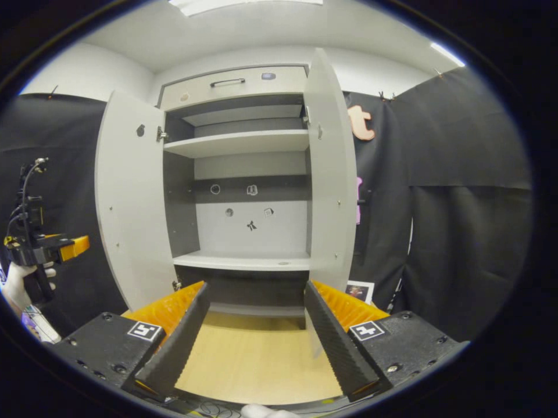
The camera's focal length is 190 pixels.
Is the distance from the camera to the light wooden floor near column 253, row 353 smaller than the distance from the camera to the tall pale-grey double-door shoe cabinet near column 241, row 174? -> yes
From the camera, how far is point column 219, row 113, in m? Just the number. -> 0.614
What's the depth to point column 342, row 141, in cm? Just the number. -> 25.8
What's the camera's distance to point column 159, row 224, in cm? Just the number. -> 50.4
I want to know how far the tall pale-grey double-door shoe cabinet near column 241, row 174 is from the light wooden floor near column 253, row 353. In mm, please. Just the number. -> 863
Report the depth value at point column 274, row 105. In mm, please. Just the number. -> 590
